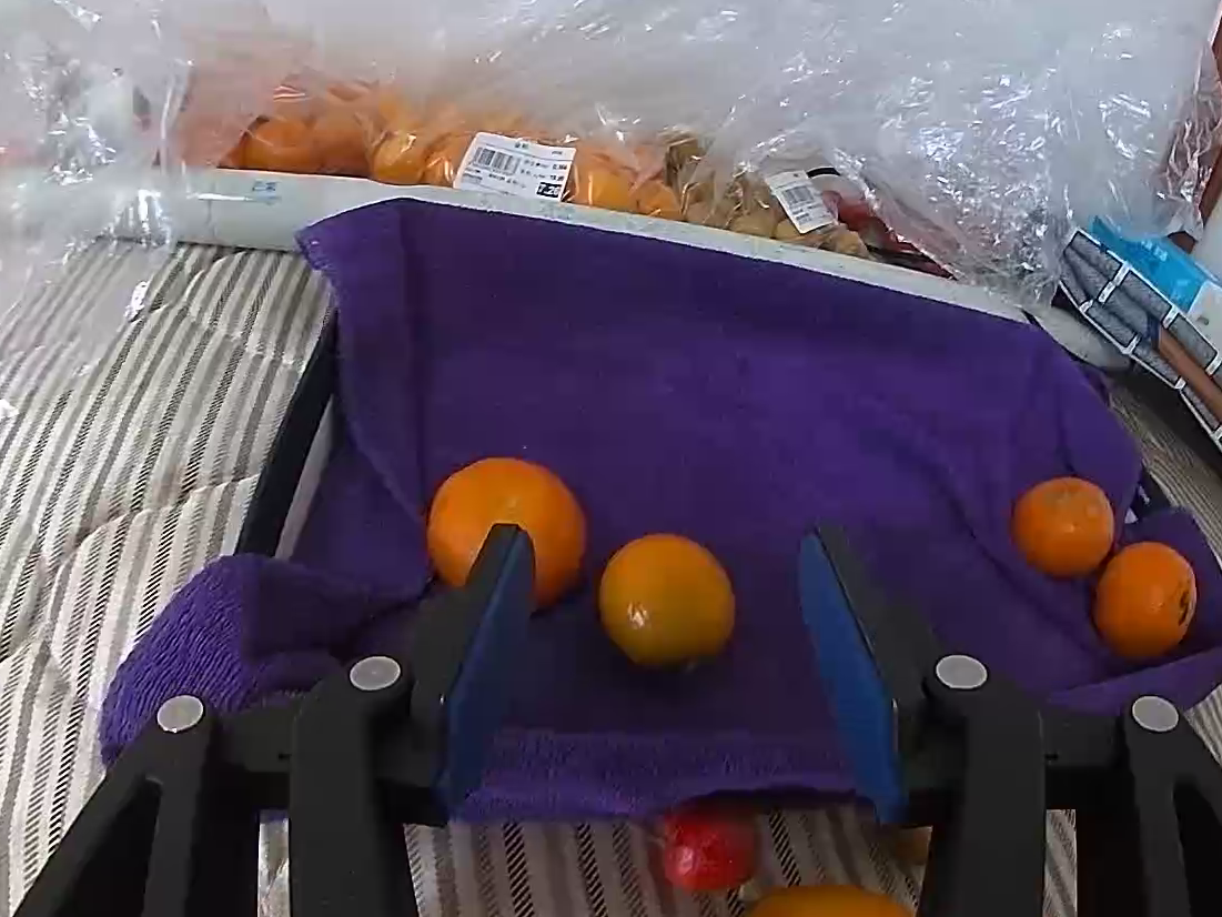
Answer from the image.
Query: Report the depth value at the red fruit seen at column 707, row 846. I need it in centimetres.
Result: Approximately 12 centimetres.
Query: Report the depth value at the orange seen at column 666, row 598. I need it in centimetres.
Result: Approximately 15 centimetres.
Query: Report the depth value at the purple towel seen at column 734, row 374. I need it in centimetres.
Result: Approximately 27 centimetres.
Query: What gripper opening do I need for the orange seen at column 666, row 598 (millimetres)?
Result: Approximately 33 millimetres.
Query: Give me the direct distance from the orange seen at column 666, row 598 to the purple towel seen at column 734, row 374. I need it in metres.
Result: Approximately 0.13 metres.
